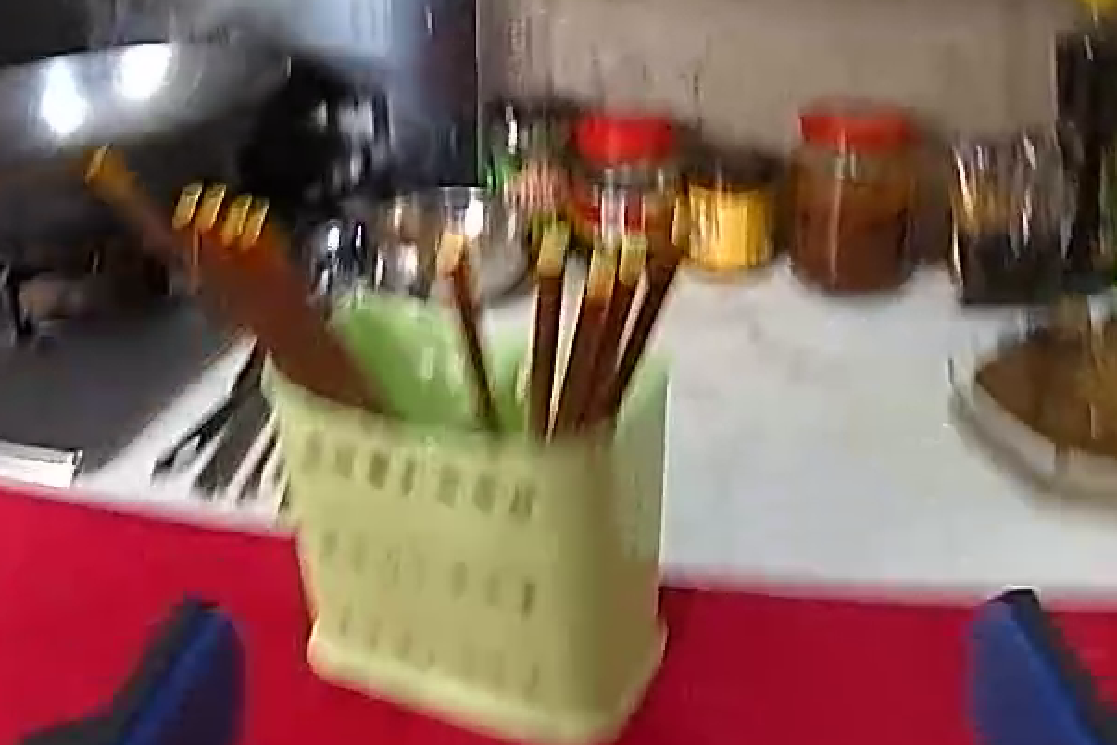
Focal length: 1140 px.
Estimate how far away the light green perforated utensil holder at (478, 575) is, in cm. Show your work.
True span: about 14.1 cm
Edge pixels: (295, 521), (659, 527)
Span in pixels = sqrt((659 - 295)^2 + (527 - 521)^2) = 364 px
Depth = focal length * true span / span in pixels = 1140 * 14.1 / 364 = 44.2 cm
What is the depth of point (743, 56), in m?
0.856
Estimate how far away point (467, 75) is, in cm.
89.9
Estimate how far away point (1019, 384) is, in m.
0.633
